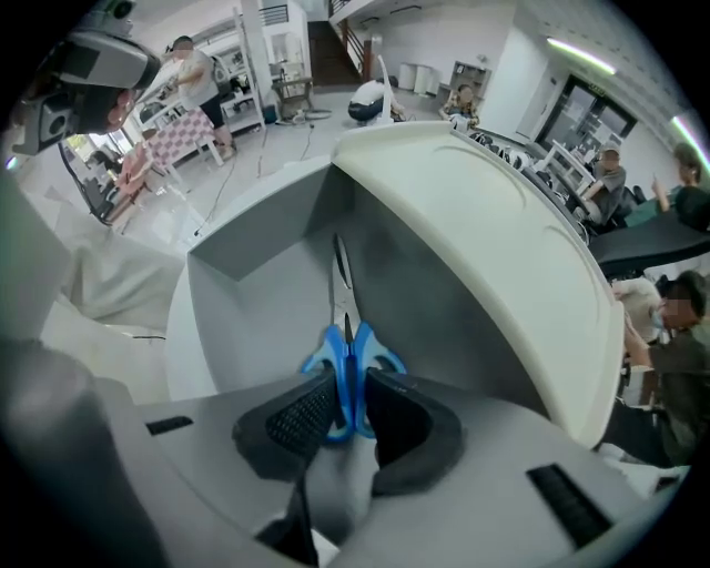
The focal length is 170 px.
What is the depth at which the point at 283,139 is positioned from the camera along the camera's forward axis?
1517 mm

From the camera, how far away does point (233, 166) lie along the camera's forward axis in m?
1.321

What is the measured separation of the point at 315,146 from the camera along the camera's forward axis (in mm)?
1407

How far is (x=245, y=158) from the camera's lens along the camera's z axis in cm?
137.8

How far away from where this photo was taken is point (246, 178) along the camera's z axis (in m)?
1.222

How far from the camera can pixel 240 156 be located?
1400 millimetres
